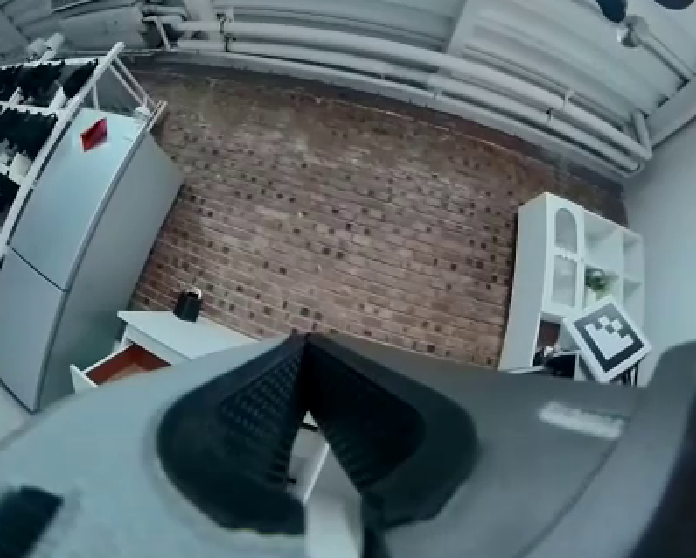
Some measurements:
1. the depth at point (198,354)? No need to be exact. Use a full sentence.
The estimated depth of point (198,354) from the camera is 0.9 m.
2. Say how far point (198,354) is from point (83,153). No need to be exact. Use a full sentence.
Measured in 3D, the distance from point (198,354) to point (83,153) is 1.1 m.
3. how far away is point (352,170) from the camera in this shot
No need to be exact. Use a full sentence.
Looking through the camera, point (352,170) is about 1.5 m away.
4. How far back from the lens is point (485,107)? No need to be exact. Use a full sentence.
The range from the camera to point (485,107) is 1.5 m.
5. Give me the range from the camera to point (511,329). No need to be exact. Use a full sentence.
Measured from the camera, point (511,329) is 1.5 m away.
